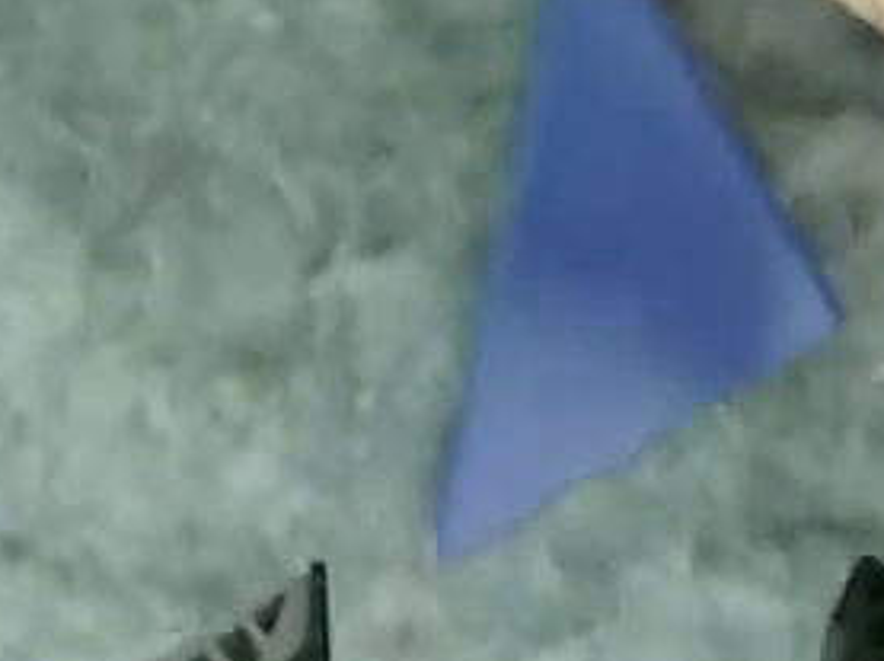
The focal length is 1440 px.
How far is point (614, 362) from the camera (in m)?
0.146
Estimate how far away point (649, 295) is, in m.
0.142
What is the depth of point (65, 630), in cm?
16.4
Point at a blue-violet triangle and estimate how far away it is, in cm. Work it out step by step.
Location: (633, 273)
Opposite edges: (506, 219), (831, 287)
Apparent size = √((831 - 506)² + (287 - 219)²) = 332 px
Actual size ≈ 3.2 cm
Depth = focal length · actual size / apparent size = 1440 · 3.2 / 332 = 13.9 cm
